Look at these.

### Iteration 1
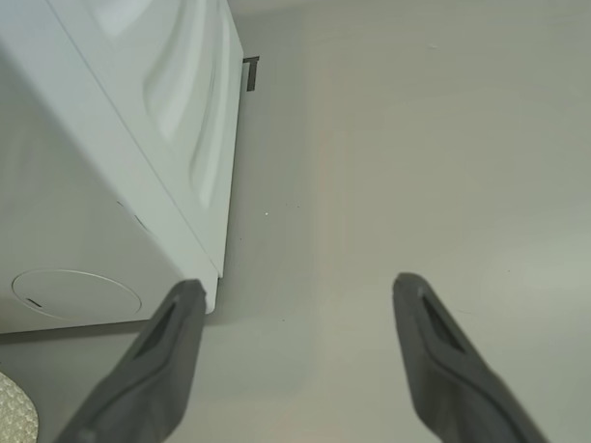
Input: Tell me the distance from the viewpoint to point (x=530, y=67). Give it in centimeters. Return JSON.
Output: {"value_cm": 60.6}
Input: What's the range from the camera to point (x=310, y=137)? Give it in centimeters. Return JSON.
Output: {"value_cm": 60.5}
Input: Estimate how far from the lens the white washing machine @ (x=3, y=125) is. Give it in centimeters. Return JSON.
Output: {"value_cm": 26.0}

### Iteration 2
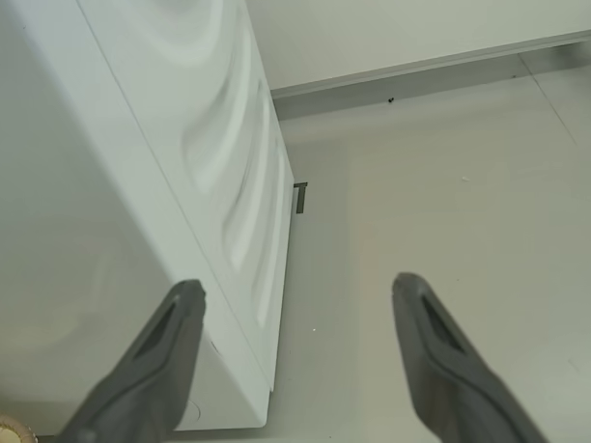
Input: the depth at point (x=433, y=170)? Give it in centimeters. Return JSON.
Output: {"value_cm": 76.7}
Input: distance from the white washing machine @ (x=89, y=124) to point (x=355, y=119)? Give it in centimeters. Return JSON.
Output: {"value_cm": 73.0}
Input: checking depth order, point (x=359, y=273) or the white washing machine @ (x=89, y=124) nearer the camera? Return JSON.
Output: {"value": "white washing machine @ (x=89, y=124)"}
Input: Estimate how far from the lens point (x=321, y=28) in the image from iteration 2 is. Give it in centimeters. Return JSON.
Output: {"value_cm": 82.9}
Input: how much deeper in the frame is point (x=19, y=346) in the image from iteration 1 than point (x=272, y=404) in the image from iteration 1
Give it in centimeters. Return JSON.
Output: {"value_cm": 9.3}
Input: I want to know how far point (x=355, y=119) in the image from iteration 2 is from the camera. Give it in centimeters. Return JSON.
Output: {"value_cm": 93.2}
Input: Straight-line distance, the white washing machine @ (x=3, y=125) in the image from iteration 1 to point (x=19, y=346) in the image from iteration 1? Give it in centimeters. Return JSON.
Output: {"value_cm": 34.0}
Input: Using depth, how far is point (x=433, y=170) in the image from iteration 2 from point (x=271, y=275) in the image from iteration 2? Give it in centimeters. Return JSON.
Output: {"value_cm": 34.9}
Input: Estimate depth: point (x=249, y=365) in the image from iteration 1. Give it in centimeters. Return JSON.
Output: {"value_cm": 44.1}
